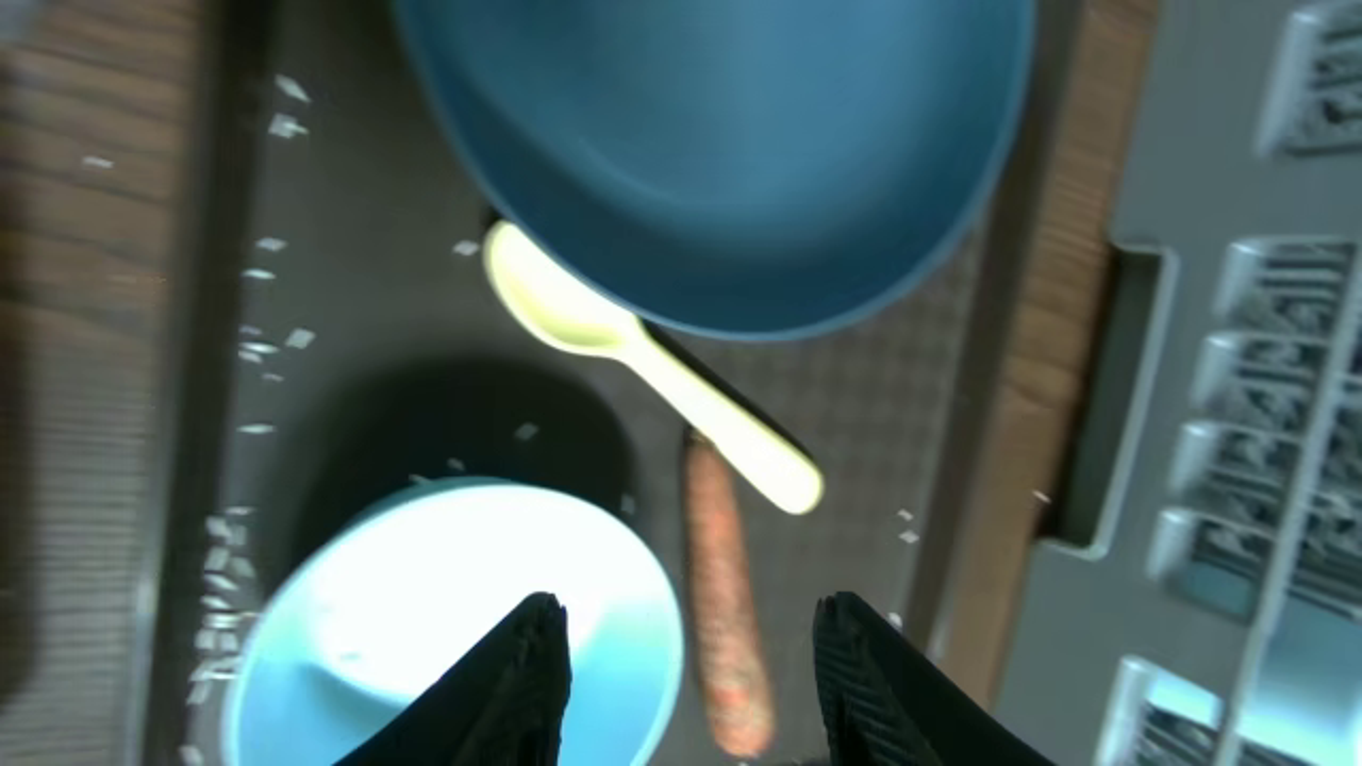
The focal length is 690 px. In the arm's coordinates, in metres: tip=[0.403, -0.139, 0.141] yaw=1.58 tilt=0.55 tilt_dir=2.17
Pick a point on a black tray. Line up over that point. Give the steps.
Black tray: pixel (394, 405)
Going straight down, the gripper lands at: (479, 422)
Error right in the picture: about -0.025 m
Error up in the picture: about 0.007 m
Picture right, in the arm's axes = (cos(yaw), sin(yaw)) = (cos(1.58), sin(1.58)) = (-0.009, 1.000)
Picture up, in the arm's axes = (-sin(yaw), cos(yaw)) = (-1.000, -0.009)
Move = error right * picture right + error up * picture up = -0.025 * (-0.009, 1.000) + 0.007 * (-1.000, -0.009) = (-0.007, -0.025) m
New position = tip + move = (0.403, -0.139) + (-0.007, -0.025) = (0.396, -0.164) m
Distance to move = sqrt((-0.007)^2 + (-0.025)^2) = 0.026 m
Lined up already (within 0.02 m)? 0.026 >= 0.02, so no
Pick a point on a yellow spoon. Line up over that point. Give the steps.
Yellow spoon: pixel (569, 318)
Going straight down, the gripper lands at: (479, 422)
Error right in the picture: about 0.027 m
Error up in the picture: about 0.033 m
Picture right, in the arm's axes = (cos(yaw), sin(yaw)) = (cos(1.58), sin(1.58)) = (-0.009, 1.000)
Picture up, in the arm's axes = (-sin(yaw), cos(yaw)) = (-1.000, -0.009)
Move = error right * picture right + error up * picture up = 0.027 * (-0.009, 1.000) + 0.033 * (-1.000, -0.009) = (-0.033, 0.027) m
New position = tip + move = (0.403, -0.139) + (-0.033, 0.027) = (0.370, -0.112) m
Distance to move = sqrt((-0.033)^2 + 0.027^2) = 0.043 m
Lined up already (within 0.02 m)? 0.043 >= 0.02, so no
